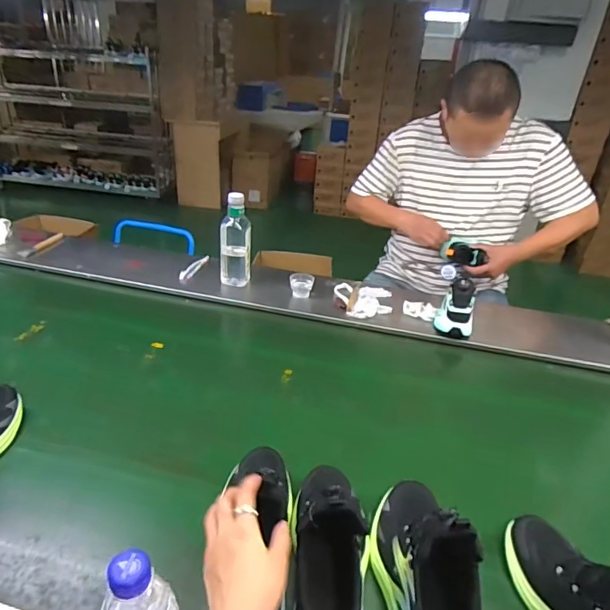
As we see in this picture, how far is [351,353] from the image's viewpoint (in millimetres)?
1133

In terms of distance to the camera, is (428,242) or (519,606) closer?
(519,606)

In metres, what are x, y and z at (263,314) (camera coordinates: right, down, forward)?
(-0.106, 0.024, 1.156)

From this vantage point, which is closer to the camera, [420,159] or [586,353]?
[586,353]

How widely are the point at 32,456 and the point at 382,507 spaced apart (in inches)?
21.39

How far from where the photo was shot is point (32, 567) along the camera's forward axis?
56.0 centimetres

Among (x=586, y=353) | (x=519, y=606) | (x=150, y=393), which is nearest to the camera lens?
(x=519, y=606)

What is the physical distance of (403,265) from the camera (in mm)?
1532

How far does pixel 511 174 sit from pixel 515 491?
931mm

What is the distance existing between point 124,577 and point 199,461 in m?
0.46

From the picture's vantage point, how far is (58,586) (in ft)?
1.80

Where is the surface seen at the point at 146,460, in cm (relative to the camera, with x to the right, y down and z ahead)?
(-26.9, 26.3, 76.6)

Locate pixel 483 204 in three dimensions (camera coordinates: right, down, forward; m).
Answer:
(0.536, -0.302, 1.404)

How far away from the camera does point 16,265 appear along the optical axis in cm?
123.9

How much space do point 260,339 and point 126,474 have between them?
45.0 cm

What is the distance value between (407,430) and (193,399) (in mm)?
420

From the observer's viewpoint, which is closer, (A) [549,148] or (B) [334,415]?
(B) [334,415]

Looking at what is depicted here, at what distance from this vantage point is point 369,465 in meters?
0.82

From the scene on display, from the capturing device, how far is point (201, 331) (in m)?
1.11

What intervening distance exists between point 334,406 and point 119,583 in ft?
2.04

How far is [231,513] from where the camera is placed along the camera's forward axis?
451mm

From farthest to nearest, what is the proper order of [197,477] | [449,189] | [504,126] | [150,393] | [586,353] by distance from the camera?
[449,189] > [586,353] > [504,126] > [150,393] > [197,477]

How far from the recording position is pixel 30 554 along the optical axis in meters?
0.58
